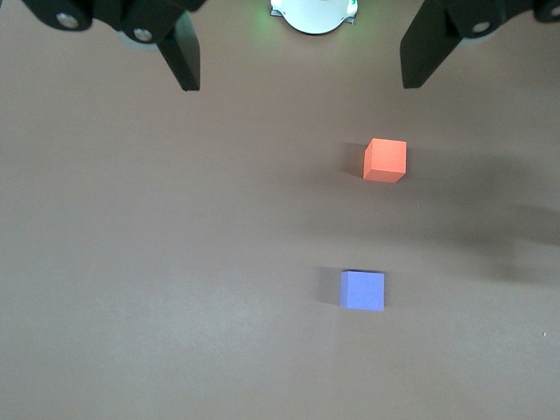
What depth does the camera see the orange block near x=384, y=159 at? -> approx. 61.4 cm
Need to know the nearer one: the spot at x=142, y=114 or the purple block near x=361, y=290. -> the purple block near x=361, y=290
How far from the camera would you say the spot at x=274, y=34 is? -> approx. 73.8 cm
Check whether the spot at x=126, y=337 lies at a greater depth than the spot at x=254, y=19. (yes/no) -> no
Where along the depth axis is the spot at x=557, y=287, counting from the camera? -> approx. 63.2 cm
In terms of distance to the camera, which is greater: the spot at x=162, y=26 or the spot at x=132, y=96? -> the spot at x=132, y=96
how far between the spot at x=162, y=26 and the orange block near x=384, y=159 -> approx. 56.0 cm
